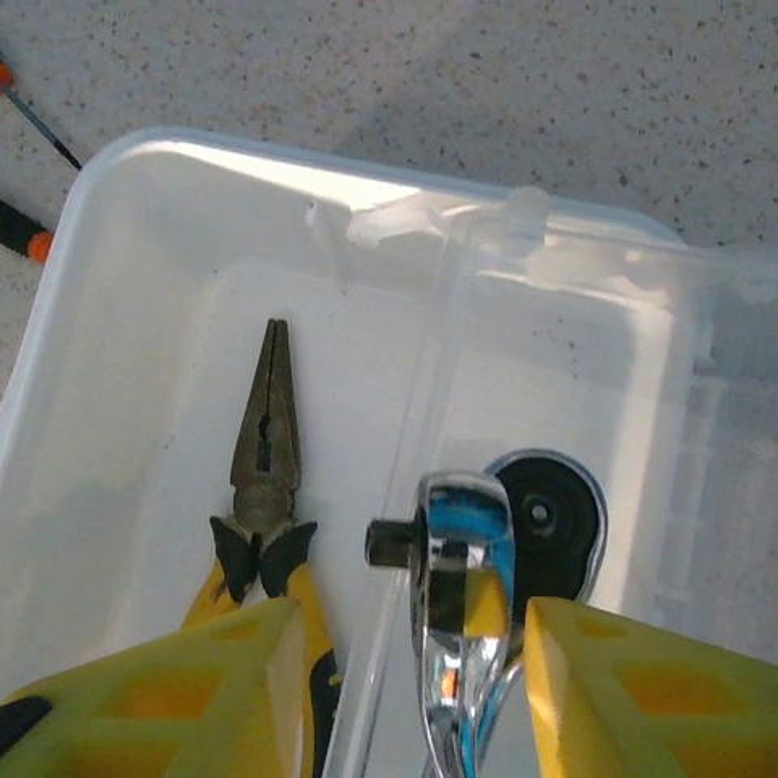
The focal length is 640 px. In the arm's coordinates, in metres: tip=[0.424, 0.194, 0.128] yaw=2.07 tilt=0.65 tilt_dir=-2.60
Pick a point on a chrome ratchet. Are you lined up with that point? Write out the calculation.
Chrome ratchet: pixel (459, 559)
Where the gripper would land if it went straight down: (414, 627)
Offset right in the picture ≈ 0.007 m
Offset up in the picture ≈ 0.010 m
Picture right, in the arm's axes = (cos(yaw), sin(yaw)) = (cos(2.07), sin(2.07)) = (-0.479, 0.878)
Picture up, in the arm's axes = (-sin(yaw), cos(yaw)) = (-0.878, -0.479)
Move = offset right × picture right + offset up × picture up = 0.007 × (-0.479, 0.878) + 0.010 × (-0.878, -0.479) = (-0.012, 0.001) m
Goal = tip + move = (0.424, 0.194) + (-0.012, 0.001) = (0.412, 0.195) m
Length of the move = √((-0.012)² + 0.001²) = 0.012 m
Lined up (within 0.02 m)? 0.012 < 0.02, so yes
